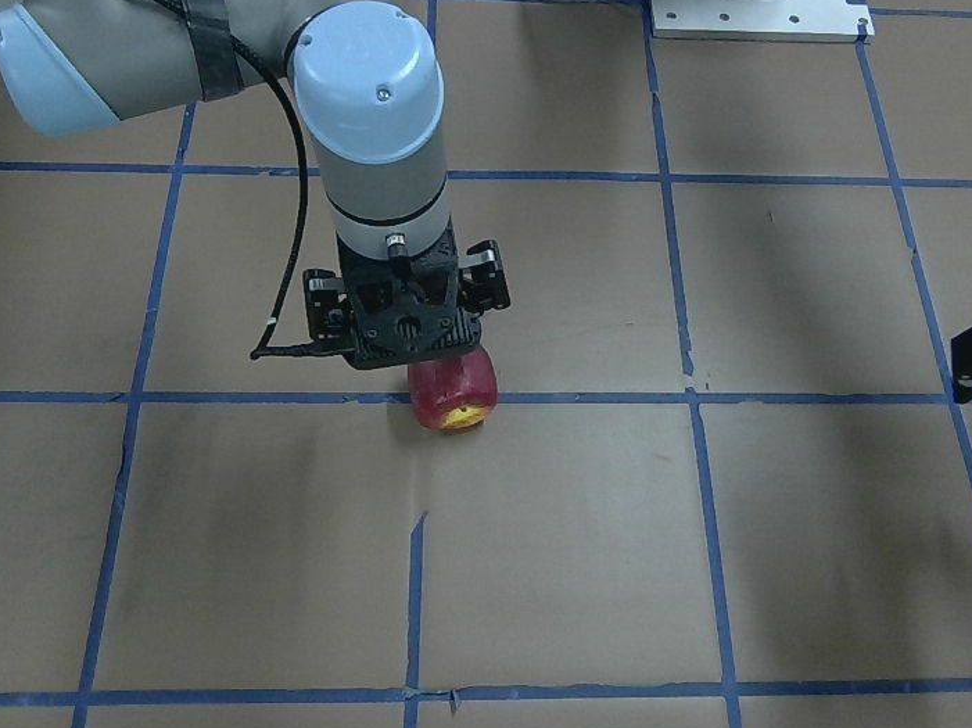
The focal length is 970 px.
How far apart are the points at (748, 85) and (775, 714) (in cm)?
62.2
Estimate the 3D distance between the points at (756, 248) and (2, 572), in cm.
71.8
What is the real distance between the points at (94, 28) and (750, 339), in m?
0.62
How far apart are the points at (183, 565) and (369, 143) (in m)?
0.45
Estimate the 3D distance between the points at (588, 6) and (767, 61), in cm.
20.8
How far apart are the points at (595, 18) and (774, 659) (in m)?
0.68
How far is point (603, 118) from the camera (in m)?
1.02
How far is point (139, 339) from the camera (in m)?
0.87
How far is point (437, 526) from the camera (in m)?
0.80
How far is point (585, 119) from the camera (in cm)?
101.4
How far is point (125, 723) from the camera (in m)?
0.71
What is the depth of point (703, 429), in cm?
84.9
